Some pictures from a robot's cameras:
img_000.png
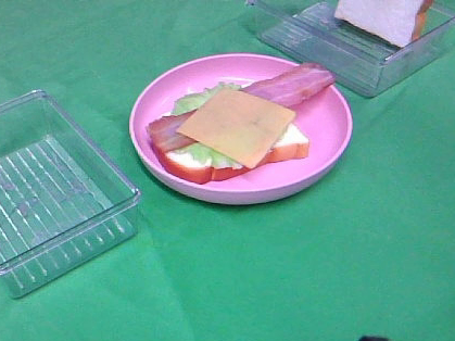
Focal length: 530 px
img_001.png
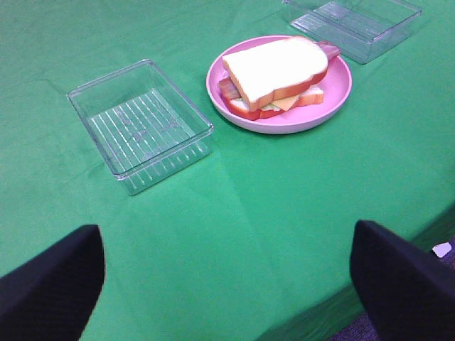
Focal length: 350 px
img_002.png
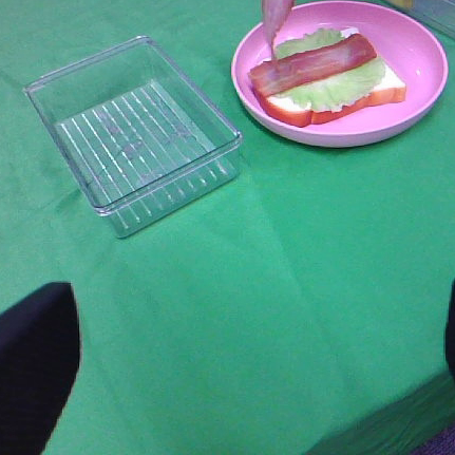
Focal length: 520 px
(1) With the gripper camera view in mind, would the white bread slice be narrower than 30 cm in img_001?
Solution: yes
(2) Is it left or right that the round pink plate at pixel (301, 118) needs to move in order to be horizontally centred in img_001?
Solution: left
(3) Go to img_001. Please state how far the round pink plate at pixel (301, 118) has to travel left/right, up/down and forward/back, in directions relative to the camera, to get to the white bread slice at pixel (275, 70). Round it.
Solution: 4 cm left, then 7 cm up, then 0 cm forward
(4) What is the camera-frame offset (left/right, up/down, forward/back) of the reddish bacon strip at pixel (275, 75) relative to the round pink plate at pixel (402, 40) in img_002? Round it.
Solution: 14 cm left, then 5 cm down, then 4 cm back
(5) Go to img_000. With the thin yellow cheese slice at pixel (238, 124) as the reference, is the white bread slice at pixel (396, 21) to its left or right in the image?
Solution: right
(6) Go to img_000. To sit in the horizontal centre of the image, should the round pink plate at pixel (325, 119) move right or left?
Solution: left
